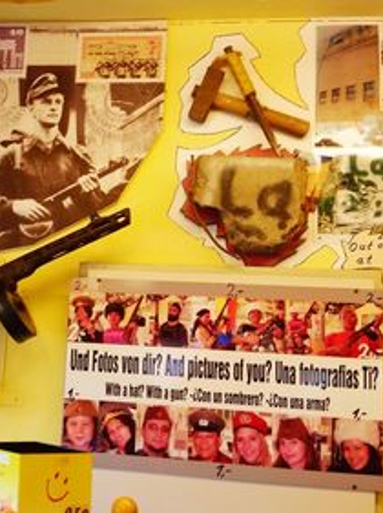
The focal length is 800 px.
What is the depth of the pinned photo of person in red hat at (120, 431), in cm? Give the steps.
Edge pixels: (117, 403), (117, 454)
True size ≈ 11.3 cm
Size in the image = 454 − 403 = 51 px
Distance from the camera = focal length × true size / size in the image = 800 × 11.3 / 51 = 177.3 cm
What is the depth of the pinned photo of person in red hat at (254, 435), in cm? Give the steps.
Edge pixels: (251, 412), (251, 465)
True size ≈ 11.5 cm
Size in the image = 465 − 412 = 53 px
Distance from the camera = focal length × true size / size in the image = 800 × 11.5 / 53 = 173.6 cm
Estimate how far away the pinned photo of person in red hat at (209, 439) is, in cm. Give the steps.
Edge pixels: (208, 409), (208, 461)
True size ≈ 11.5 cm
Size in the image = 461 − 409 = 52 px
Distance from the camera = focal length × true size / size in the image = 800 × 11.5 / 52 = 176.9 cm
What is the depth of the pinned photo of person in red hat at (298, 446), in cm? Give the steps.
Edge pixels: (296, 417), (296, 469)
True size ≈ 11.2 cm
Size in the image = 469 − 417 = 52 px
Distance from the camera = focal length × true size / size in the image = 800 × 11.2 / 52 = 172.3 cm
